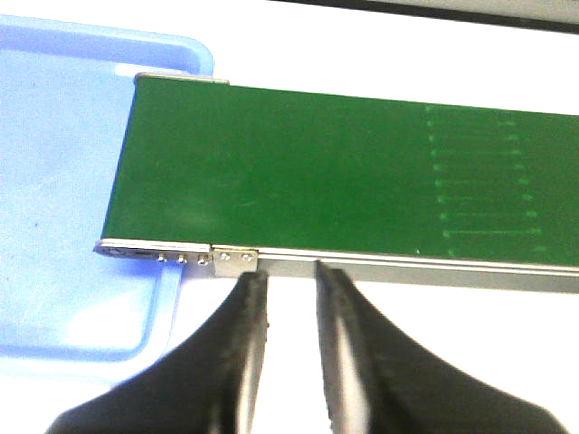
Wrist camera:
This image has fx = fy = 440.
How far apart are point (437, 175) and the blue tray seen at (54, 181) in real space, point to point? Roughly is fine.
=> 33 centimetres.
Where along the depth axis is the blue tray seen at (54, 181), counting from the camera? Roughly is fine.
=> 40 centimetres.
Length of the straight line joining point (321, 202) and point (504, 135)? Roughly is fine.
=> 18 centimetres.
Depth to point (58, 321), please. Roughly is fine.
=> 34 centimetres.
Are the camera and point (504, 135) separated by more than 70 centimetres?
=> No.
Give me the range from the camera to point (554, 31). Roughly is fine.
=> 54 centimetres.
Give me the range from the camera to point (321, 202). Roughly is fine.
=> 34 centimetres.
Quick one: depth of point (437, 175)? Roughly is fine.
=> 36 centimetres.
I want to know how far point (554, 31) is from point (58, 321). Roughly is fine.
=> 61 centimetres.
